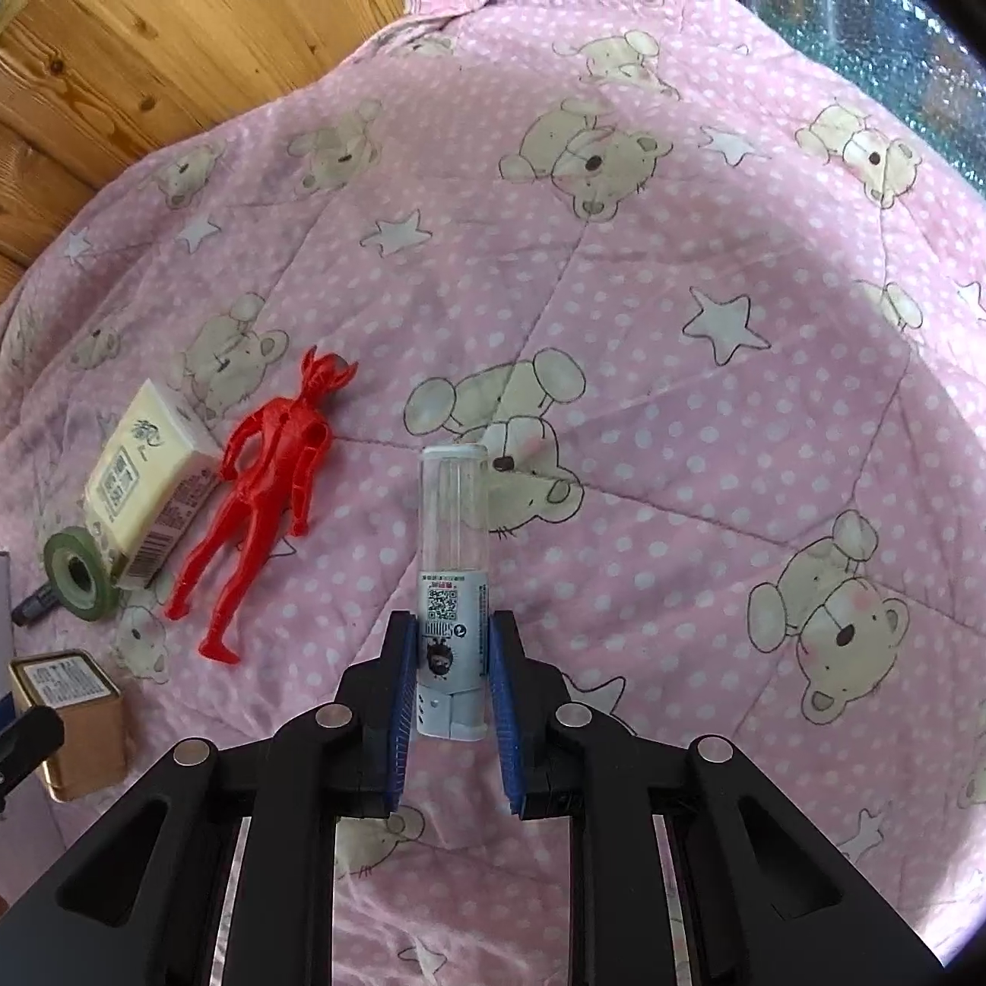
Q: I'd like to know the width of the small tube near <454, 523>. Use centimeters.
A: 1.8 cm
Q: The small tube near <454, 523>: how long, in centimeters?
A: 8.2 cm
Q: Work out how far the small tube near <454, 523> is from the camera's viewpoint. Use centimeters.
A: 12.8 cm
